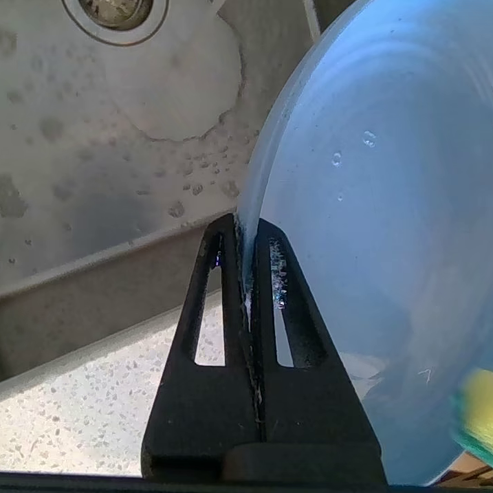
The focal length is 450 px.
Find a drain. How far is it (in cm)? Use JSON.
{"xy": [119, 20], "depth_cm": 47.9}
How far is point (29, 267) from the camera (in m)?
0.46
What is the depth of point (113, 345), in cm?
28.6
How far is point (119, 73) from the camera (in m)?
0.48
